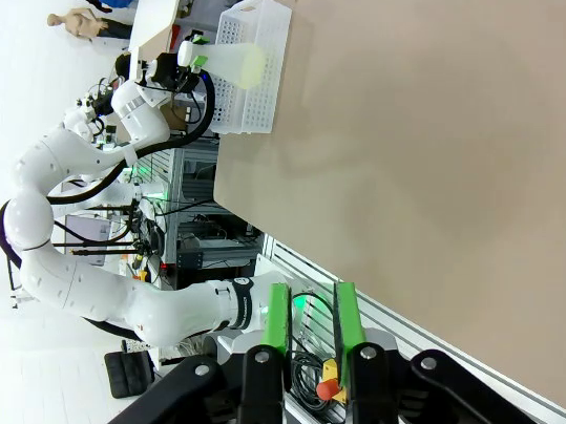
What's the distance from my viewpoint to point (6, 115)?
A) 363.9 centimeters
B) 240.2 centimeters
A

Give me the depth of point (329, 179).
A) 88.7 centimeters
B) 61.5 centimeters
B

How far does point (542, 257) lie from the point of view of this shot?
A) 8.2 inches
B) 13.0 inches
B

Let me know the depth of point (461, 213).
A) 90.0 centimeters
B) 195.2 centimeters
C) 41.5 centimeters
C

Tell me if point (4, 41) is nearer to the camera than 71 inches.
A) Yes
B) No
B

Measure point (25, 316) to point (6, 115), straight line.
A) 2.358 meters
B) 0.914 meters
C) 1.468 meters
A

